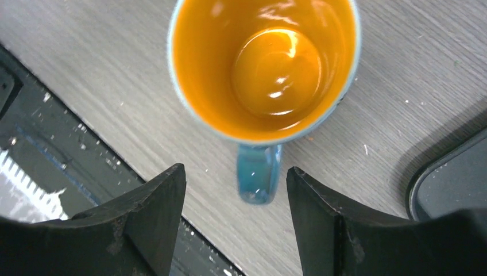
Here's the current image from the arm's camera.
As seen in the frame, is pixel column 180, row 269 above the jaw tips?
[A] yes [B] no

[B] no

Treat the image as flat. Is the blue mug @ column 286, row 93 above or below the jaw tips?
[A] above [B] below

[A] above

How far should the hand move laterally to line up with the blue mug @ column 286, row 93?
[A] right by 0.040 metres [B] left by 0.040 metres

[A] right by 0.040 metres

